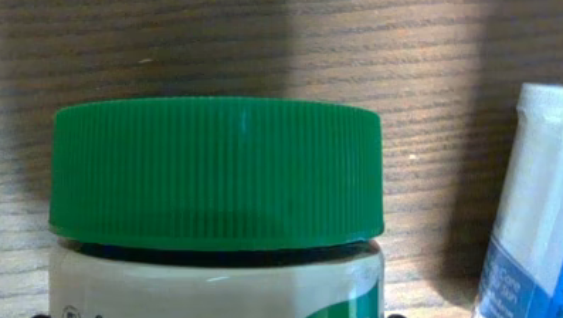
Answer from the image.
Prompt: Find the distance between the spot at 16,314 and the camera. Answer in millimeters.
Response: Approximately 125 millimeters.

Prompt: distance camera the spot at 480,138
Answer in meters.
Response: The camera is 0.156 meters from the spot at 480,138.

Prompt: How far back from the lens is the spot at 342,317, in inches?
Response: Its depth is about 2.8 inches.

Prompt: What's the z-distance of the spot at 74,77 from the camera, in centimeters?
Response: Roughly 11.8 centimeters.

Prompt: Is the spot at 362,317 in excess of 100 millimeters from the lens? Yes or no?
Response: No.

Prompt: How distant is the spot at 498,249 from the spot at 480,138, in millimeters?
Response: 37 millimeters

